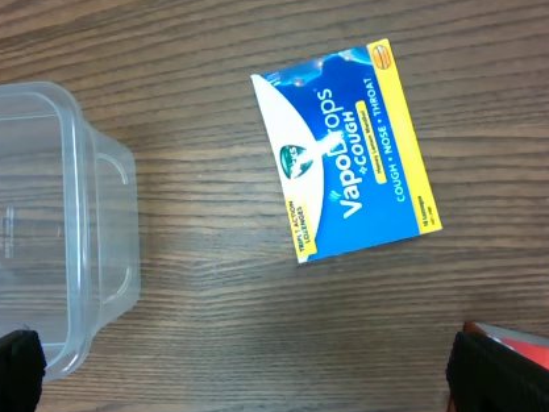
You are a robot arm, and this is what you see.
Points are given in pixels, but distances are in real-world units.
* **line length pixel column 137, row 327 to pixel column 26, row 157:** 14.1 cm
* **measured distance pixel column 544, row 44 to pixel column 547, row 179:** 8.2 cm
* **pixel column 30, row 375 camera range:** 8.9 cm
